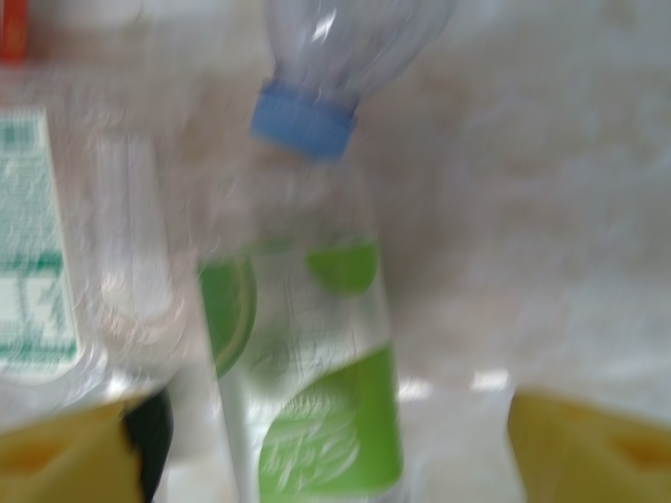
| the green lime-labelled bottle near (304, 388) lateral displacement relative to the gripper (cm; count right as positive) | -0.9 |
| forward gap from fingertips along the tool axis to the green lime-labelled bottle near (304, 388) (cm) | 1.7 |
